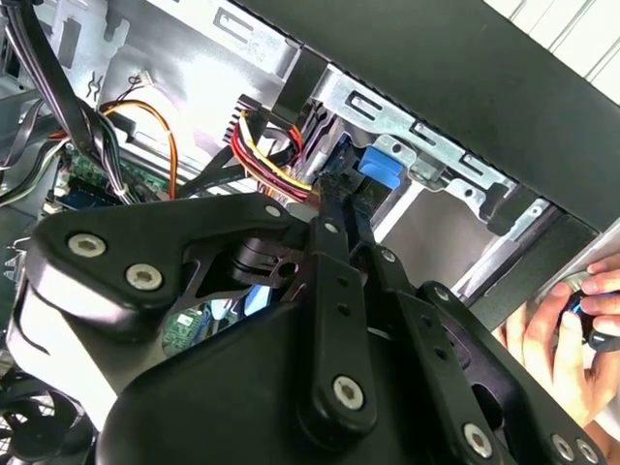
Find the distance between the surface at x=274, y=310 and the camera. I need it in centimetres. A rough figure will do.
8 cm
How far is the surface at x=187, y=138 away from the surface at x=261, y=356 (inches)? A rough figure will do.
10 in
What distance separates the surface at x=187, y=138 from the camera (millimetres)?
302 mm
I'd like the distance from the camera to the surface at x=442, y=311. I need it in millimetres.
109 mm
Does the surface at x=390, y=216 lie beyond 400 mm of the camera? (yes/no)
No
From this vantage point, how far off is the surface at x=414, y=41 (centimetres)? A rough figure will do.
11 cm
